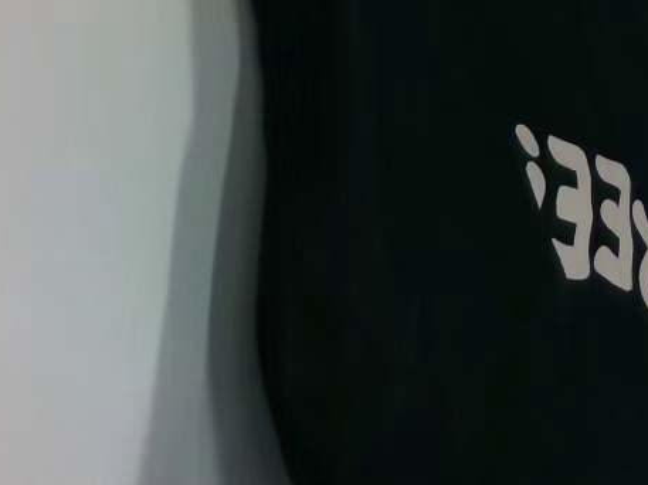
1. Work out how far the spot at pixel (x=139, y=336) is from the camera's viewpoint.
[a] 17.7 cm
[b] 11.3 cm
[a]
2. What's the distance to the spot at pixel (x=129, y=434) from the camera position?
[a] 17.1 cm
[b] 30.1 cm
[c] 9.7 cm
[a]
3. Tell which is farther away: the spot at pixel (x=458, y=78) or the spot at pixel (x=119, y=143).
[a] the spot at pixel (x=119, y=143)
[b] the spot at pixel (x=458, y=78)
[b]
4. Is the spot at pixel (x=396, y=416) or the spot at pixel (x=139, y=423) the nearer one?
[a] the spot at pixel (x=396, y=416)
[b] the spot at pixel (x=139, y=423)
[b]
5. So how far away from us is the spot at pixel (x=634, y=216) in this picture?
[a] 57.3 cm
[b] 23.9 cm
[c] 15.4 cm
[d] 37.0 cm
[d]
